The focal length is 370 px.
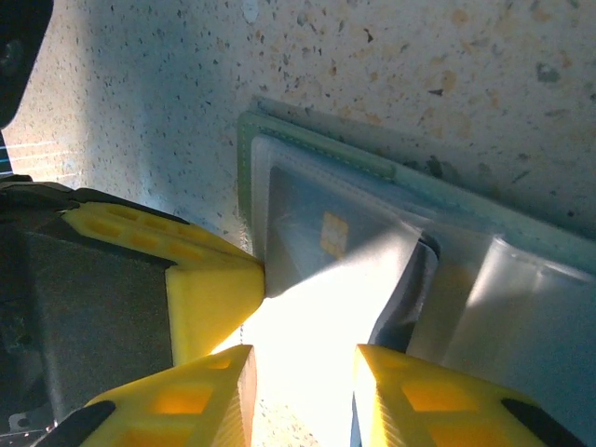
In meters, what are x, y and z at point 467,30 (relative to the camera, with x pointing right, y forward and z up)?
(0.033, 0.070, 0.038)

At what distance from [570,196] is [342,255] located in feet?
0.173

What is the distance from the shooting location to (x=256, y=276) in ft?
0.402

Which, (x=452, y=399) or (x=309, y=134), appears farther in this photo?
(x=309, y=134)

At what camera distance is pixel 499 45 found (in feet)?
0.221

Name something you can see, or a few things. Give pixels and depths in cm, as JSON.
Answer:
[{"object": "blue credit card", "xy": [318, 223], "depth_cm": 10.3}]

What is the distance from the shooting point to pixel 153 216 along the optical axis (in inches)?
5.08

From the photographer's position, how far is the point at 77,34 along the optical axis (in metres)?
0.199

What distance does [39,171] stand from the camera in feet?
1.185

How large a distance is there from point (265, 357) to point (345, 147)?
9.8 cm

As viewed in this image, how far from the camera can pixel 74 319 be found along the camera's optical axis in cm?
9.4

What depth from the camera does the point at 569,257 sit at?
65 mm

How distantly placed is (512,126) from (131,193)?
197 millimetres

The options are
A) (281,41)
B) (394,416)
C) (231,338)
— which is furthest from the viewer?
(231,338)

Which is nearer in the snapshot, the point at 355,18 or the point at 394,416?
the point at 394,416

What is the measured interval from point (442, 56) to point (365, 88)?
0.020m

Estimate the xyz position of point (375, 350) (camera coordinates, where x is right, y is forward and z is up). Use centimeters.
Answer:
(1.8, 8.4, -2.8)

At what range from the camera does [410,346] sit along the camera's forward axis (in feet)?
0.296
